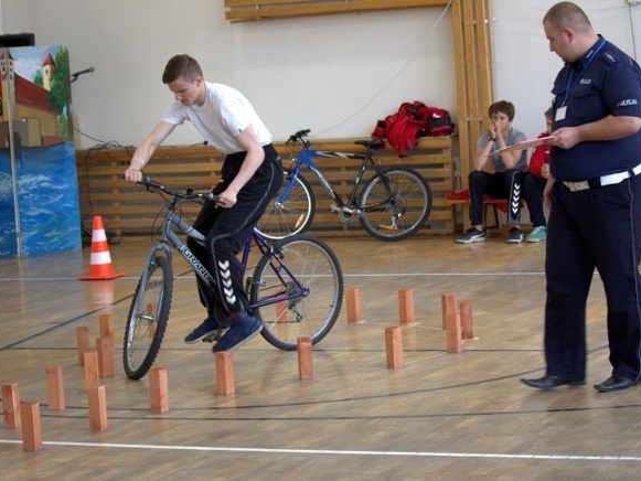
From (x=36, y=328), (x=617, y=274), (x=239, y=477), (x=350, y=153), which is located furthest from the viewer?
(x=350, y=153)

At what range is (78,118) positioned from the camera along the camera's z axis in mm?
15053

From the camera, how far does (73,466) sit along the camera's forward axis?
515 centimetres

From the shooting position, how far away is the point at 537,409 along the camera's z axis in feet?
18.3

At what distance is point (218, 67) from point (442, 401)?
910cm

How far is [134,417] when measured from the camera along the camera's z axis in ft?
19.5

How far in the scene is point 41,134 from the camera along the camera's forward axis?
13.6 metres

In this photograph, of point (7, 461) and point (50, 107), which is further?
point (50, 107)

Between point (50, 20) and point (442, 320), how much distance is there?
870 cm

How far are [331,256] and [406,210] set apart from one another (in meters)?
5.73

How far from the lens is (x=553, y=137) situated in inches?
222

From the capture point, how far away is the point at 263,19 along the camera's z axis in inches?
552

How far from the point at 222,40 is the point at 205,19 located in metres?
0.29

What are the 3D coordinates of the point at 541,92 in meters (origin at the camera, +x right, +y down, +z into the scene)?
(2.22, -1.50, 13.06)

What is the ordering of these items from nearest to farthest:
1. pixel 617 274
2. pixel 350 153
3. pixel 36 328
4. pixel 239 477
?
pixel 239 477 < pixel 617 274 < pixel 36 328 < pixel 350 153

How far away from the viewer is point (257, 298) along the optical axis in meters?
7.15

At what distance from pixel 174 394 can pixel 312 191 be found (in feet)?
23.7

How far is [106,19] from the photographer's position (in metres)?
14.8

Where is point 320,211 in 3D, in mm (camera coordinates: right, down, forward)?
(0, -310, 13776)

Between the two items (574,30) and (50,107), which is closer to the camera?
(574,30)

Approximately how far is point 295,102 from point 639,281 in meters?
8.72

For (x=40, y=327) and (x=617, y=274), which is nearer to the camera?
(x=617, y=274)

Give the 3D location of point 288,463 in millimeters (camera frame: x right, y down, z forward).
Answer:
(-123, 857, 4987)
